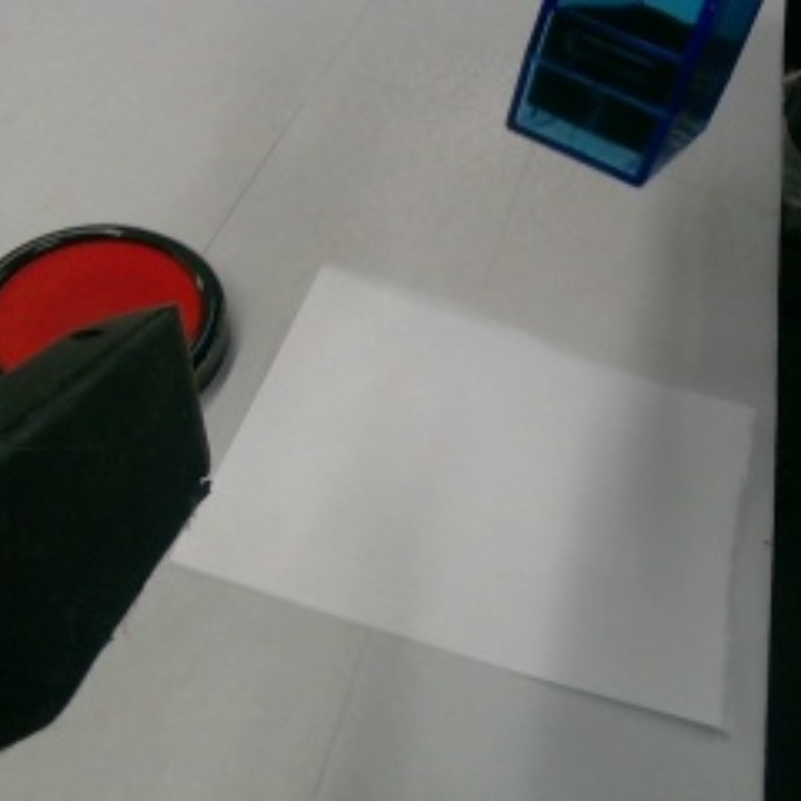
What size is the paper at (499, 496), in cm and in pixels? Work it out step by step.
Physical span ~ 14.8 cm
Edge pixels: (252, 414), (730, 574)
Apparent span = sqrt((730 - 252)**2 + (574 - 414)**2) = 504 px
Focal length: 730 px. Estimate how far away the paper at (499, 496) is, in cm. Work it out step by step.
Depth = focal length * physical span / apparent span = 730 * 14.8 / 504 = 21.4 cm
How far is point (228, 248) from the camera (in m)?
0.24
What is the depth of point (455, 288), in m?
0.25
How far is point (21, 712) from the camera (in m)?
0.06
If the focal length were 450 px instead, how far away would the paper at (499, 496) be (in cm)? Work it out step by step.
Depth = focal length * physical span / apparent span = 450 * 14.8 / 504 = 13.2 cm
